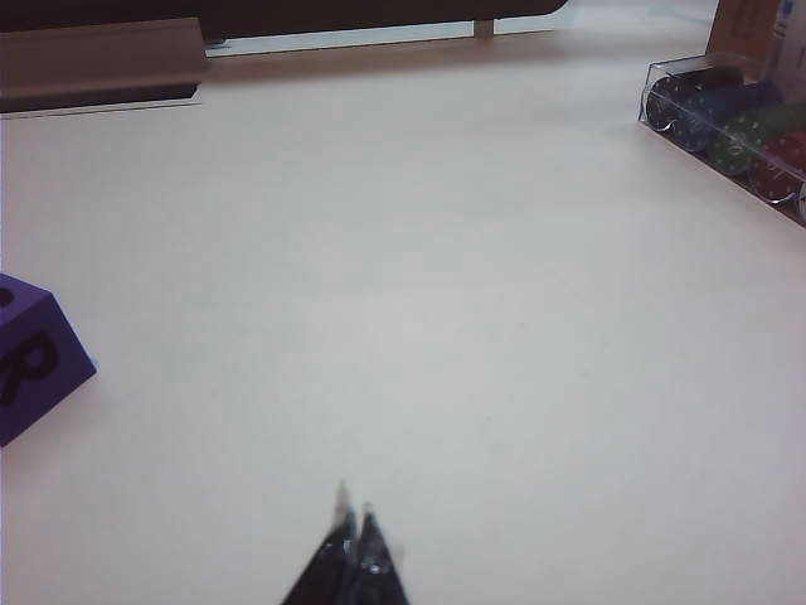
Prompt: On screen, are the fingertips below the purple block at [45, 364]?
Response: yes

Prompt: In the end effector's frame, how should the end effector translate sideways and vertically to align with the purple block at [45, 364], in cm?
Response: 16 cm to the left, then 8 cm down

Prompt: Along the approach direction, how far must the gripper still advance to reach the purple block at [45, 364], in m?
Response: ~0.14 m

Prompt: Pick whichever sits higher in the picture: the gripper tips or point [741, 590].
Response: the gripper tips

